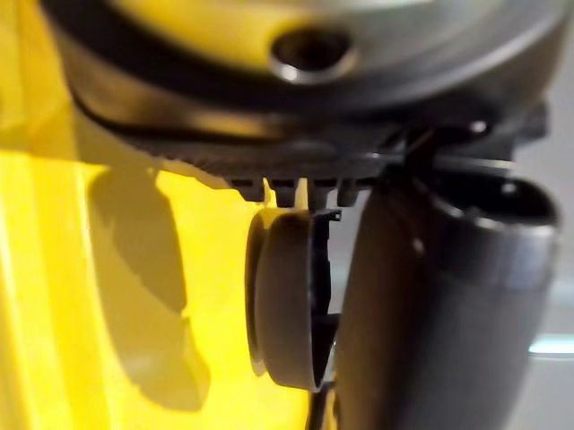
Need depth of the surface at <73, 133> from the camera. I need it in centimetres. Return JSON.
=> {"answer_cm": 6.5}
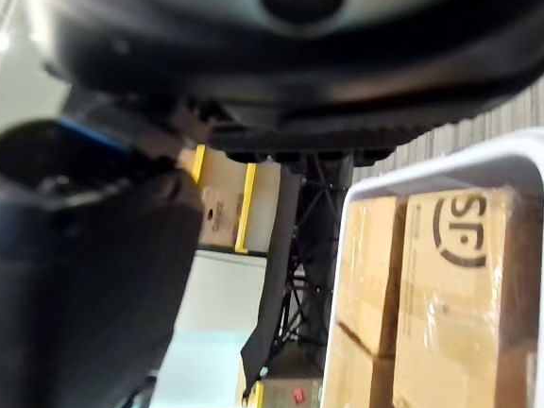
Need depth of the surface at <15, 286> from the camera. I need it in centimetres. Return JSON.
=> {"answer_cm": 4.8}
